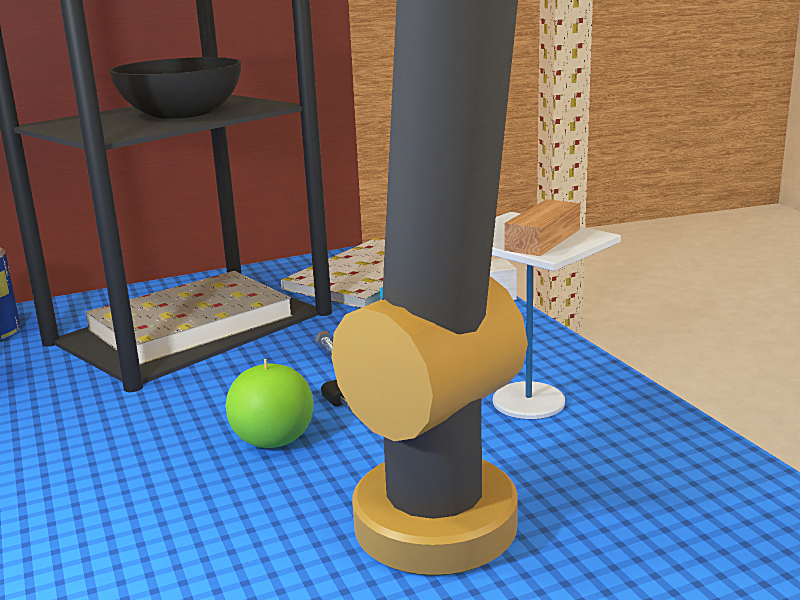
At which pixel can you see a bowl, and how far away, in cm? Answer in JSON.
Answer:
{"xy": [177, 87], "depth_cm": 102.4}

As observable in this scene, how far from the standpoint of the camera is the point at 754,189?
4827 mm

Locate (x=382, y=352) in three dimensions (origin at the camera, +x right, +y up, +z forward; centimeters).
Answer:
(-1.2, -3.7, 66.5)

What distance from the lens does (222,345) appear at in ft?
3.683

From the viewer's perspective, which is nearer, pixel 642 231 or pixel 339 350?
pixel 339 350

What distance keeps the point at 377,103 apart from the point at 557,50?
1278mm

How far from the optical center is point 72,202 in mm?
1582

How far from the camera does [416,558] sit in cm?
70.3

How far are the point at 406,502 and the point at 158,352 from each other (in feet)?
1.568

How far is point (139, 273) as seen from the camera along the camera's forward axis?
1.667 metres

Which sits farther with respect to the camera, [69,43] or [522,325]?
[69,43]

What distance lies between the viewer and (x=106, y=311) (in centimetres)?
117.3

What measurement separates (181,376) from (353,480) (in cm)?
31.0

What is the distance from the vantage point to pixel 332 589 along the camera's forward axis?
701mm

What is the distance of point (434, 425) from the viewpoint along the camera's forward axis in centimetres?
67.9

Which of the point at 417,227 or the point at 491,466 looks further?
the point at 491,466

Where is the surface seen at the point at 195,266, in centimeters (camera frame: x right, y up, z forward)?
(-37.4, 6.1, 170.4)

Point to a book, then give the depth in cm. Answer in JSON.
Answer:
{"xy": [194, 314], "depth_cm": 115.1}

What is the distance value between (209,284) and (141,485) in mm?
446
